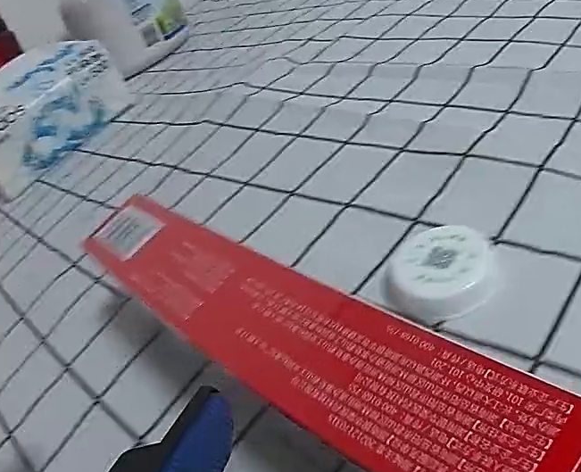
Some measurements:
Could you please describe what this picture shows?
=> A long red box with pale printed text and a small round white object lie on a white cloth with a dark grid pattern, with a white and blue package and a pale container in the background.
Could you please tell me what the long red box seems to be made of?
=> It seems to be made of thin cardboard.
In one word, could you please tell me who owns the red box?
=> Unknown
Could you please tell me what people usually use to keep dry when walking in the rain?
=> An umbrella or raincoat
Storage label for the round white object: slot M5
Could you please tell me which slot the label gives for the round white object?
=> The label gives slot M5.
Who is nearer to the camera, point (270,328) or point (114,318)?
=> The nearer one is point (270,328).
